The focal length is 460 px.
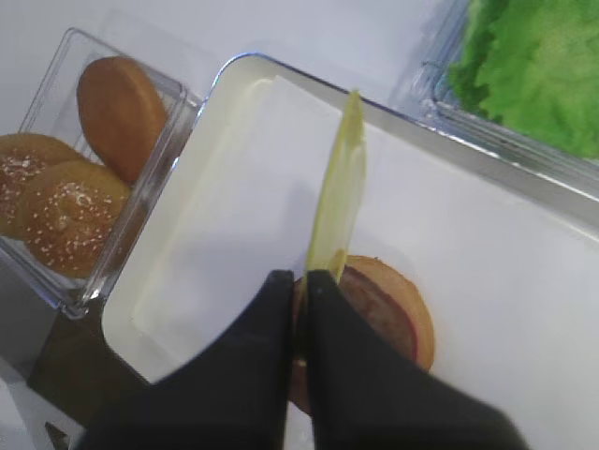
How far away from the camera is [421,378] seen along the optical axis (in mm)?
68

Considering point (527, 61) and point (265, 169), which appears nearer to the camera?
point (527, 61)

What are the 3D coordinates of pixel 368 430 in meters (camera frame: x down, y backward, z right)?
(0.024, -0.050, 0.007)

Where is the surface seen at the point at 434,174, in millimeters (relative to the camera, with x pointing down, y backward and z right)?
(-24, -300, 87)

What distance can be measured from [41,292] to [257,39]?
258 mm

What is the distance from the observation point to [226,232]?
0.352 m

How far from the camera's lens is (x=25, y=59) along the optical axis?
0.457 meters

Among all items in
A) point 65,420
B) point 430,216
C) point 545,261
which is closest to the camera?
point 545,261

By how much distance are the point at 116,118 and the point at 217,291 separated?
152 millimetres

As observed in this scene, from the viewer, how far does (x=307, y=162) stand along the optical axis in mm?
334

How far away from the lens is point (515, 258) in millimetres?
277

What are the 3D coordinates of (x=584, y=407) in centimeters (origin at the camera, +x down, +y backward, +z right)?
(10.9, -25.6, 15.7)

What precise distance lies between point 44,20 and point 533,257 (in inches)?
18.94

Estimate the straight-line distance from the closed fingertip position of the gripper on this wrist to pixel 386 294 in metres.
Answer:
0.156

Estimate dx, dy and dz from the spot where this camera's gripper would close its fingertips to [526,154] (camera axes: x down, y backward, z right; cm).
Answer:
(-5.5, -11.9, 11.8)

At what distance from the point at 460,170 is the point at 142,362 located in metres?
0.268

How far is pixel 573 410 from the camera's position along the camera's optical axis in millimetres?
258

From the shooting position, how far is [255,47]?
0.360 meters

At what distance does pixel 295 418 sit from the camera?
316 millimetres

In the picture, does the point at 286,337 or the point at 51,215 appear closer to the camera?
the point at 286,337

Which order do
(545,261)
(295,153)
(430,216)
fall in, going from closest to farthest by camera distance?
(545,261), (430,216), (295,153)

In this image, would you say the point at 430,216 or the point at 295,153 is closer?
the point at 430,216

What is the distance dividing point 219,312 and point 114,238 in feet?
0.308

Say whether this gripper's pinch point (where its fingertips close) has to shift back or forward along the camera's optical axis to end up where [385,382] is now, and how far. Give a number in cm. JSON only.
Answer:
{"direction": "back", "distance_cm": 5.7}

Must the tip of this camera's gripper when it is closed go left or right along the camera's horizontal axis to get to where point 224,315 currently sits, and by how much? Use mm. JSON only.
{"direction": "left", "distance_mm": 58}

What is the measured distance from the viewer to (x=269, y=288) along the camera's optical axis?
0.343 feet

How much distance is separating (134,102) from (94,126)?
0.054 meters
